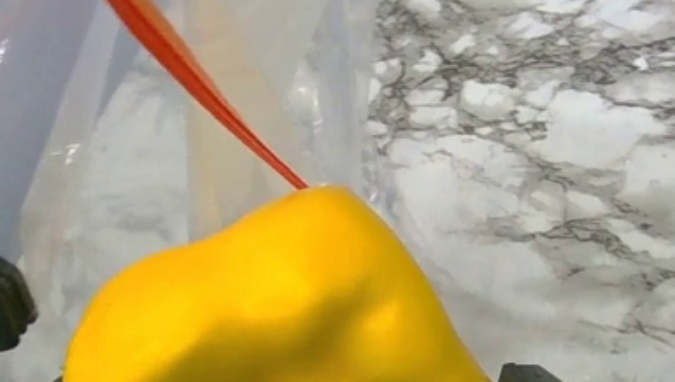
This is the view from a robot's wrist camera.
<question>Tell me if pixel (290,244) is nearer to the camera than 5 centimetres.</question>
<answer>no</answer>
<question>nearer the camera? pixel (439,193) or the yellow pepper at (263,337)</question>
<answer>the yellow pepper at (263,337)</answer>
<question>What's the distance to pixel (335,249) from the camera position?</question>
<answer>about 11.5 centimetres</answer>
<question>Given pixel (426,93) and pixel (13,139), return the one closer to the camera.</question>
<answer>pixel (426,93)</answer>
